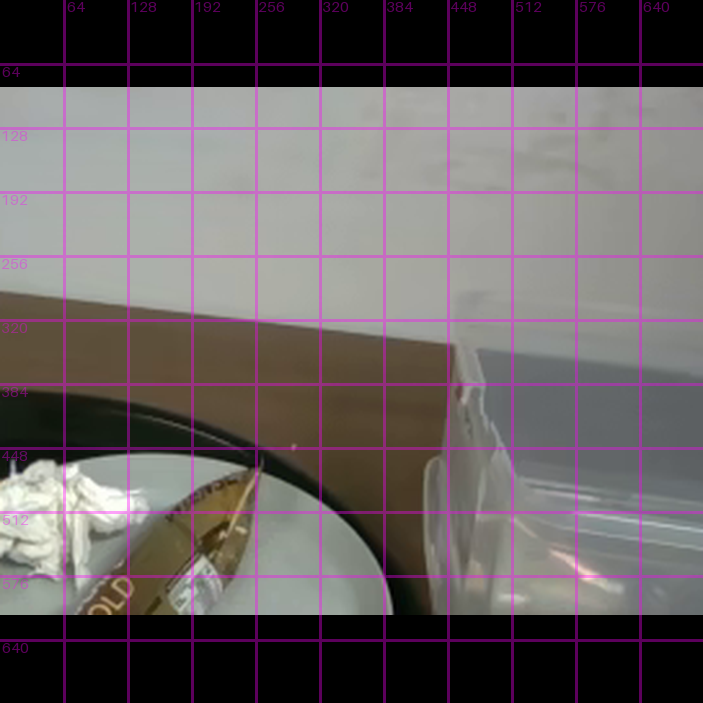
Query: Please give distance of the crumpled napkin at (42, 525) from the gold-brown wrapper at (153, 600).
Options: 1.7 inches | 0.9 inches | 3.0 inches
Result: 3.0 inches
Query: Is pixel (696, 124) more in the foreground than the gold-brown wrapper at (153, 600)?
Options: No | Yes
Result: No
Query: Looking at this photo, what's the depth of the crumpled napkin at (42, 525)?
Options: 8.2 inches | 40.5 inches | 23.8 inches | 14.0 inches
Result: 14.0 inches
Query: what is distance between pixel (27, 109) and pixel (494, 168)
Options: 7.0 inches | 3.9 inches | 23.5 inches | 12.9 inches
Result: 12.9 inches
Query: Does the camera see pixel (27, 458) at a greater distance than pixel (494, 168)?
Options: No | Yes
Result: No
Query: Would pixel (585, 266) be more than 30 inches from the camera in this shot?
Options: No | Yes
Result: No
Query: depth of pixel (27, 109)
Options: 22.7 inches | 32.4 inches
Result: 22.7 inches
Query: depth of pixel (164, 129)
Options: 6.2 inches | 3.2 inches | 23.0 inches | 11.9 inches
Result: 23.0 inches
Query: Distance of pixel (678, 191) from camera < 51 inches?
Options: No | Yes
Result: Yes
